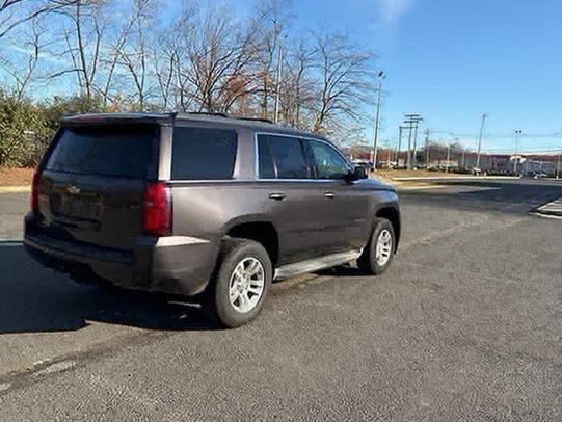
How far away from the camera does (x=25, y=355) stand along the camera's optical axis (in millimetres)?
3434

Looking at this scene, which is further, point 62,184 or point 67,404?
point 62,184

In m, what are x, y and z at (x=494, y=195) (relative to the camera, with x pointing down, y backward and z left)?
(-0.84, -25.82, -11.68)

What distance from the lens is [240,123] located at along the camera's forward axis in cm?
442

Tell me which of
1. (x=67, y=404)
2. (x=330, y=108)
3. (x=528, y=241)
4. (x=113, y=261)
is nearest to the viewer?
(x=67, y=404)

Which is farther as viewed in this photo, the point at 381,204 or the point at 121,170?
the point at 381,204

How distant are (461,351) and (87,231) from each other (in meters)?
3.21

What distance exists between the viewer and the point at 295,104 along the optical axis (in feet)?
126

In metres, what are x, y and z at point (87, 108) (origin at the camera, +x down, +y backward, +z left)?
(-5.09, -22.96, 9.59)

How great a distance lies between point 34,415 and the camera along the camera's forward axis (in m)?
2.70

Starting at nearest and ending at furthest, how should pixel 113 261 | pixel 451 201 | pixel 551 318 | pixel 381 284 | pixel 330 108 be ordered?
pixel 113 261 → pixel 551 318 → pixel 381 284 → pixel 451 201 → pixel 330 108

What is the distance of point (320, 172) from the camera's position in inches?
208

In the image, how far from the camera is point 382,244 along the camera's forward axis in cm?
643

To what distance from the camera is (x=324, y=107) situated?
1748 inches

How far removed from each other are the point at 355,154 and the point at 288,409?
6144cm

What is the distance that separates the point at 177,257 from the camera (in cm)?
360

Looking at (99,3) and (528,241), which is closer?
(528,241)

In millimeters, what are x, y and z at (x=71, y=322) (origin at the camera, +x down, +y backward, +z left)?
(978, -4114, 1840)

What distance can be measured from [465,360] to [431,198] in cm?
1894

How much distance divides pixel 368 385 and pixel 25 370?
2346mm

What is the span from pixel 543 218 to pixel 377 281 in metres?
11.0

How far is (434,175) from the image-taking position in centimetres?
6528

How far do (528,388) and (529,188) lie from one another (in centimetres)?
3870
